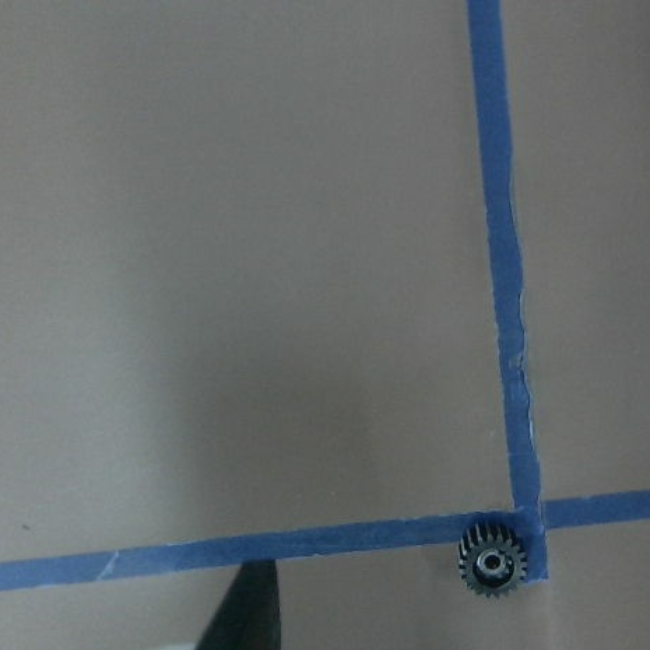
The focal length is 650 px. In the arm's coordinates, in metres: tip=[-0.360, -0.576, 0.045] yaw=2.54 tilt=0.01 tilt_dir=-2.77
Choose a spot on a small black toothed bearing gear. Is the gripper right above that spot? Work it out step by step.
Small black toothed bearing gear: pixel (492, 552)
Going straight down, the gripper lands at: (458, 498)
Gap right in the picture ≈ 0.009 m
Gap up in the picture ≈ -0.015 m
Picture right, in the arm's axes = (cos(yaw), sin(yaw)) = (cos(2.54), sin(2.54)) = (-0.824, 0.566)
Picture up, in the arm's axes = (-sin(yaw), cos(yaw)) = (-0.566, -0.824)
Move = gap right × picture right + gap up × picture up = 0.009 × (-0.824, 0.566) + (-0.015) × (-0.566, -0.824) = (0.001, 0.017) m
Goal = tip + move = (-0.360, -0.576) + (0.001, 0.017) = (-0.359, -0.559) m
Length of the move = √(0.001² + 0.017²) = 0.017 m
Lined up (within 0.02 m)? 0.017 < 0.02, so yes
